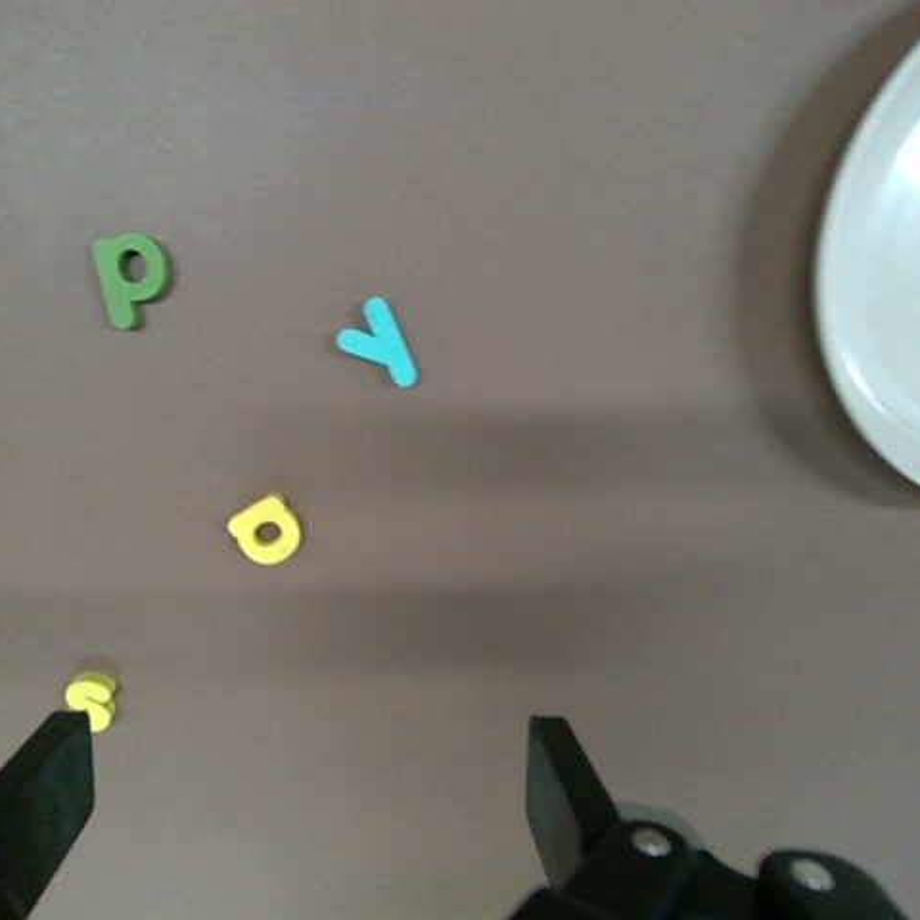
[request] Sideways, where's the plate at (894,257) compared to the fingertips?
[reply] Right 20.8cm
[request] Given the wrist camera frame, should the end effector be moved up or down to point directly at the plate?
[reply] Up
[request] The plate: still ahead of the fingertips after they advance 30cm in the direction they face?
[reply] No
